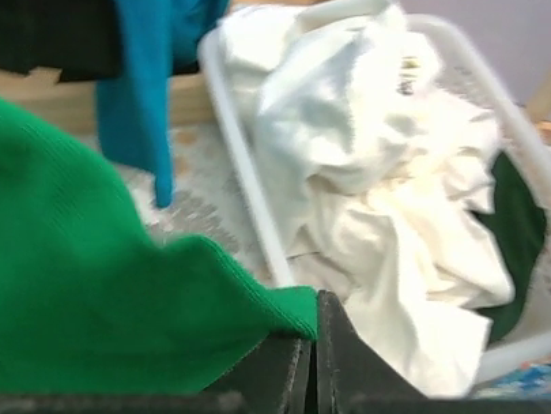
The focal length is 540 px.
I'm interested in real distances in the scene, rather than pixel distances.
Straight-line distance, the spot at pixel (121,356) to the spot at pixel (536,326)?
0.373 m
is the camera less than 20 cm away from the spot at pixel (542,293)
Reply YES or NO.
NO
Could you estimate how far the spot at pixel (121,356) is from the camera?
0.147 m
